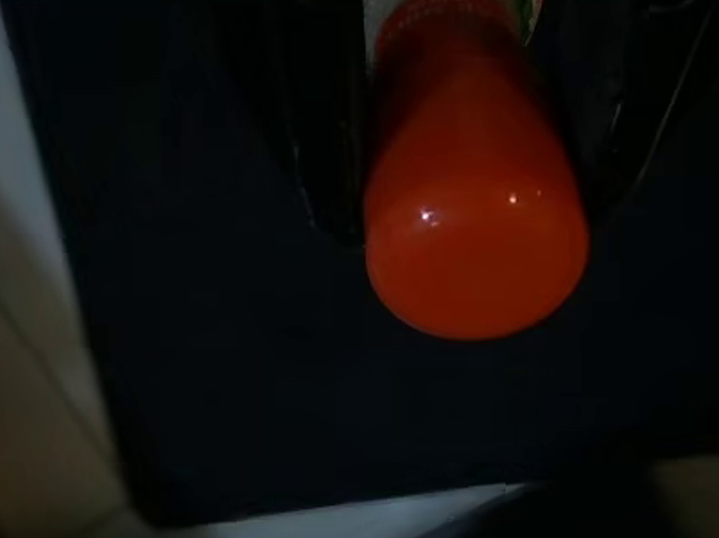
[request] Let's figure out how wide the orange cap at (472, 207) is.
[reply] 2 centimeters
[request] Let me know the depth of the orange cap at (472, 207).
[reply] 7 centimeters
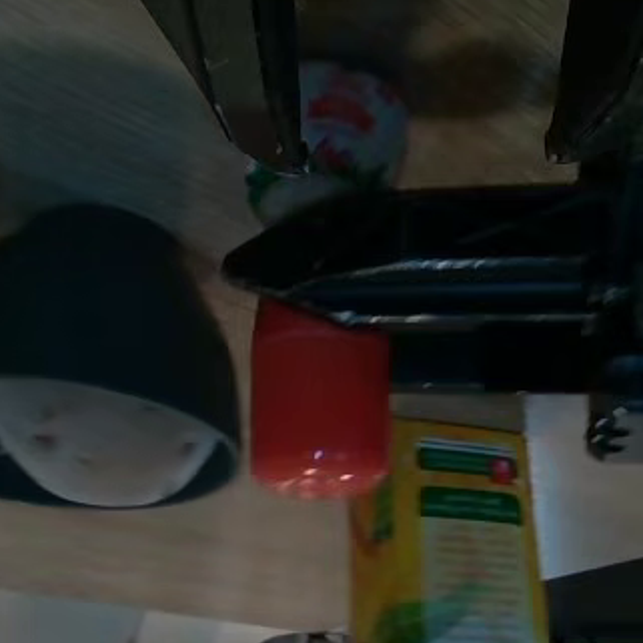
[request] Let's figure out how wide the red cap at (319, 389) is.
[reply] 3 centimeters
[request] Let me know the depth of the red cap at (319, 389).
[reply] 15 centimeters
